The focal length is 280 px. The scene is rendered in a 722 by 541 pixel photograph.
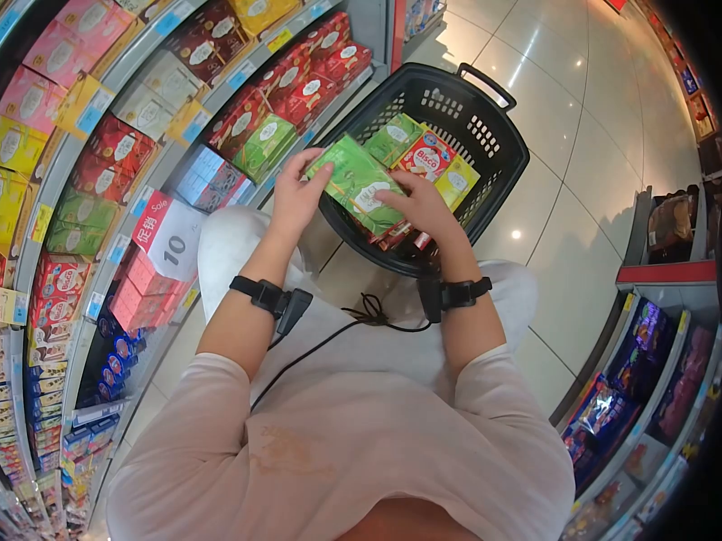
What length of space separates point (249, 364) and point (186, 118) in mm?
540

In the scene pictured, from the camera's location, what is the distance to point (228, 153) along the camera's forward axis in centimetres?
70.4

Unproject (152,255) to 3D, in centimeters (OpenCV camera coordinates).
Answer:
(-53.0, -3.7, 56.9)

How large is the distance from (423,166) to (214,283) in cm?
56.9

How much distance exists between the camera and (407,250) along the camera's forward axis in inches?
34.37

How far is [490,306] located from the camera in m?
0.39

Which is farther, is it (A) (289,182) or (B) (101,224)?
(B) (101,224)

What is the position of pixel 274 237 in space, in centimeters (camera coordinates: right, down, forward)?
(-11.4, -4.4, 35.5)

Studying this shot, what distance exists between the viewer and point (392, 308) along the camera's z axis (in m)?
0.82

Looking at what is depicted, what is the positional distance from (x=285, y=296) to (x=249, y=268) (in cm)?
6.5

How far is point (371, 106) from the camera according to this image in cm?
56.2

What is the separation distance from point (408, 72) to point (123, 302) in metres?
1.03

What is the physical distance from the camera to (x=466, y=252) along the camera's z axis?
39.2 cm

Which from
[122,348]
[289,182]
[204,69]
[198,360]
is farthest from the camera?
[122,348]

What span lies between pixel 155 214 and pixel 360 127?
538 millimetres

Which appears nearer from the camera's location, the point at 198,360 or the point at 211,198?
the point at 198,360

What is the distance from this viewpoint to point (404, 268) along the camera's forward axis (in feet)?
1.75

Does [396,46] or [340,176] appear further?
[396,46]

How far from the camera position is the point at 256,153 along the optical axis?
0.75 m

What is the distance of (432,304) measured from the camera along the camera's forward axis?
410 mm

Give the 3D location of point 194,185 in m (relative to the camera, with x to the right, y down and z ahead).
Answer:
(-0.425, -0.223, 0.604)

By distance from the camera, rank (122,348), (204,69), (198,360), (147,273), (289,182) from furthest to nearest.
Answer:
(122,348), (147,273), (204,69), (289,182), (198,360)

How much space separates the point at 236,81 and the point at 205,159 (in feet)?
0.74
